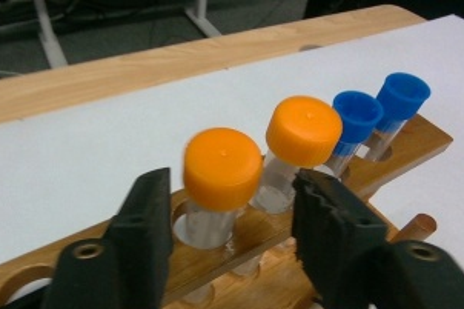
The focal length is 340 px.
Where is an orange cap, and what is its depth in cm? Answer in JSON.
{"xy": [222, 172], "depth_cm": 8.3}
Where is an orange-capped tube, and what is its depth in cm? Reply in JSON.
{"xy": [304, 126], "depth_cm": 8.5}
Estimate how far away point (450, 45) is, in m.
0.425
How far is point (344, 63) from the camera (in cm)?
37.4
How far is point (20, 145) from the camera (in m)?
0.254
